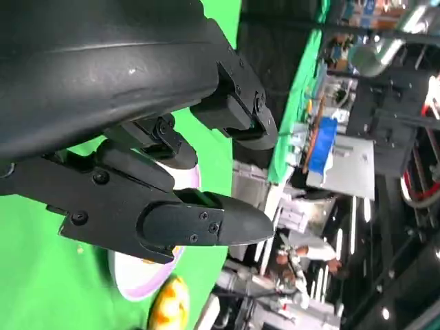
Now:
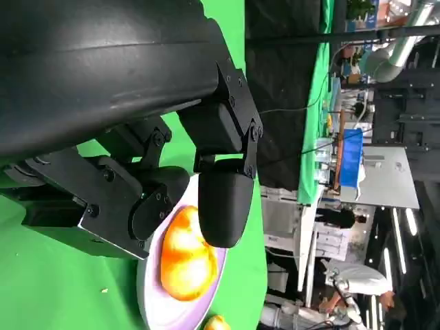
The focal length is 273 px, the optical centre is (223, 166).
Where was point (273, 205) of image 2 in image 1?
[244, 180]
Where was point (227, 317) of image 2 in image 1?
[186, 279]
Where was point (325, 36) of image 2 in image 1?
[318, 24]
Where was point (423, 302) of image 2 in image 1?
[363, 279]
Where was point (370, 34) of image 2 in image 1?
[361, 31]
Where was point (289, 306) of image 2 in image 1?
[244, 273]
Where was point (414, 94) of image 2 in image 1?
[392, 92]
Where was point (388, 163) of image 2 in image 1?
[355, 154]
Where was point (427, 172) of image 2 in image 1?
[389, 167]
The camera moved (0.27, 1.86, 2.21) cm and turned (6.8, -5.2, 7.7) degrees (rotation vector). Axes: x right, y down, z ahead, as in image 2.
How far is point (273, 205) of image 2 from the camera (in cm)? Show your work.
Match in image 1: (244, 180)
Lens distortion: small
Without the rotation = (244, 180) rotated by (-6.8, 5.2, -7.7) degrees = (274, 208)
Disparity in y = 208 - 205 = 3 px, too small to triangulate
Depth by eye ≈ 395.8 cm
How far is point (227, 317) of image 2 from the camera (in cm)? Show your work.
Match in image 1: (186, 279)
Lens distortion: small
Without the rotation = (186, 279) rotated by (-6.8, 5.2, -7.7) degrees = (228, 321)
Disparity in y = 321 - 317 = 4 px, too small to triangulate
Depth by eye ≈ 51.1 cm
